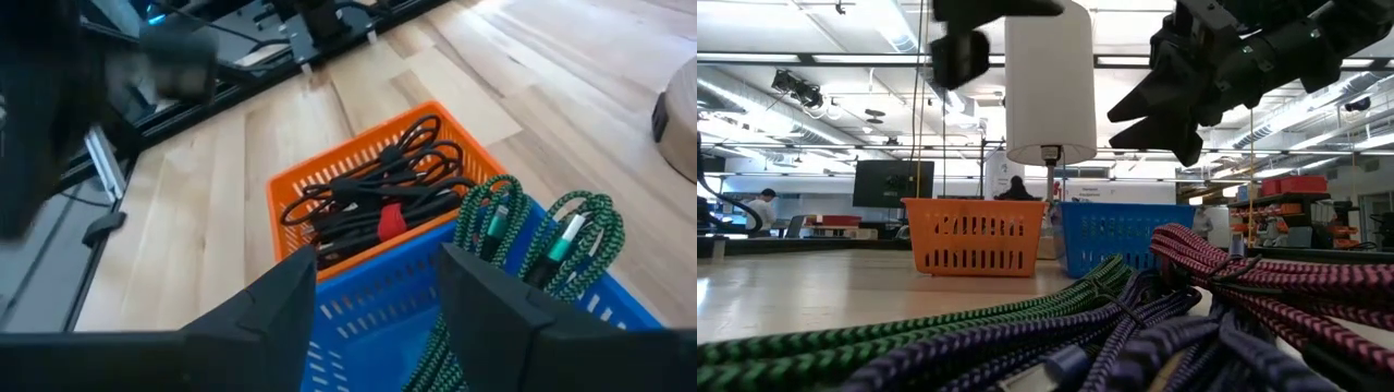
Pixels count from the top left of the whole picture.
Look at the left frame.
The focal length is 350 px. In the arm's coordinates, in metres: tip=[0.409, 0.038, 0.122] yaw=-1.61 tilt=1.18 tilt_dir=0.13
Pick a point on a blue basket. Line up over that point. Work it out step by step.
Blue basket: pixel (370, 316)
Spot straight below the gripper: (440, 367)
Gap right in the picture ≈ -0.040 m
Gap up in the picture ≈ 0.041 m
Picture right, in the arm's axes = (cos(yaw), sin(yaw)) = (cos(-1.61), sin(-1.61)) = (-0.039, -0.999)
Picture up, in the arm's axes = (-sin(yaw), cos(yaw)) = (0.999, -0.039)
Move = gap right * picture right + gap up * picture up = -0.040 * (-0.039, -0.999) + 0.041 * (0.999, -0.039) = (0.043, 0.038) m
Target = tip + move = (0.409, 0.038) + (0.043, 0.038) = (0.452, 0.076) m
Distance to move = sqrt(0.043^2 + 0.038^2) = 0.057 m
Lined up to begin with (within 0.02 m)? 0.057 >= 0.02, so no
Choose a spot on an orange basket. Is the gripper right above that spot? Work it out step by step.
Orange basket: pixel (326, 164)
Spot straight below the gripper: (440, 367)
Gap right in the picture ≈ -0.060 m
Gap up in the picture ≈ 0.162 m
Picture right, in the arm's axes = (cos(yaw), sin(yaw)) = (cos(-1.61), sin(-1.61)) = (-0.039, -0.999)
Picture up, in the arm's axes = (-sin(yaw), cos(yaw)) = (0.999, -0.039)
Move = gap right * picture right + gap up * picture up = -0.060 * (-0.039, -0.999) + 0.162 * (0.999, -0.039) = (0.164, 0.054) m
Target = tip + move = (0.409, 0.038) + (0.164, 0.054) = (0.573, 0.092) m
Distance to move = sqrt(0.164^2 + 0.054^2) = 0.173 m
Lined up (within 0.02 m)? 0.173 >= 0.02, so no
